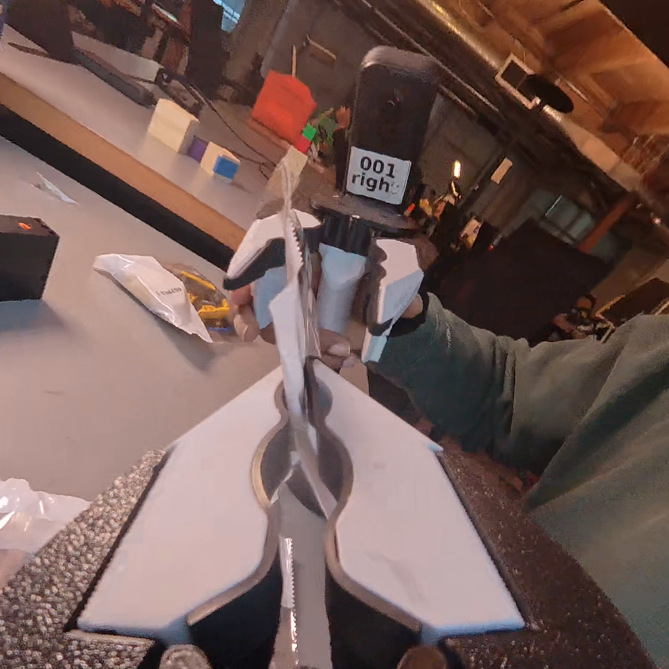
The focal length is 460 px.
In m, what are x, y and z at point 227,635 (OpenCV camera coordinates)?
(-0.016, 0.044, 0.060)

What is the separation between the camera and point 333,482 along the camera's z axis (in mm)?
104

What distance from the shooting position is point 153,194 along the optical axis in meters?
0.61

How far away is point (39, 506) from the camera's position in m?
0.22

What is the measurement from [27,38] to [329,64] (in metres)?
4.91

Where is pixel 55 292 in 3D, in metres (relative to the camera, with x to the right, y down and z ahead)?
(-0.233, -0.030, 0.384)

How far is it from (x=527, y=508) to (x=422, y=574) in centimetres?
32.8

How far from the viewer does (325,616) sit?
0.856 ft

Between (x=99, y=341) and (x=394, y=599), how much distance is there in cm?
36.4

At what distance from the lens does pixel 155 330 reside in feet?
1.39

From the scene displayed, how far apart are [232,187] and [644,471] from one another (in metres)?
0.69

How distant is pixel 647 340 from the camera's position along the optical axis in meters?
0.38

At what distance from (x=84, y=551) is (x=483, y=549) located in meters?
0.07

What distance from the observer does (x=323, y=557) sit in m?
0.30

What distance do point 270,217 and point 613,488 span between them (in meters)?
0.26

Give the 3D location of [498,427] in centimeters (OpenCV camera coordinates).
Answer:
(16.5, 9.9, 46.4)

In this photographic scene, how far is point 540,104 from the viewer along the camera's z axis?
3940mm

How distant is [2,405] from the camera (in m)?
0.26
